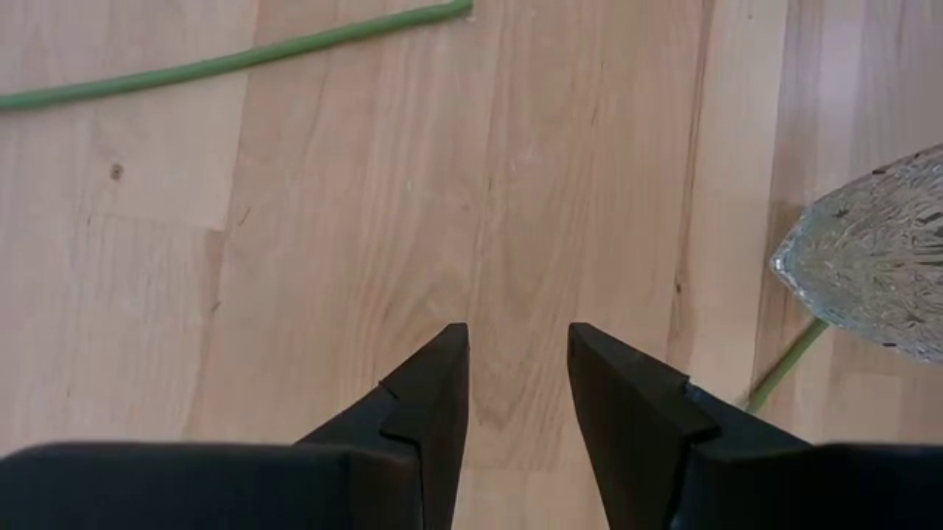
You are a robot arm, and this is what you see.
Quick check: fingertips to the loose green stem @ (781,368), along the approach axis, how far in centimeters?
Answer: approximately 10.3 centimeters
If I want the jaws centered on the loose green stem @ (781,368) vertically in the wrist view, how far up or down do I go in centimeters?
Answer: down by 6.8 centimeters
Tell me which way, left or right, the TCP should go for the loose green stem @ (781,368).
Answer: right
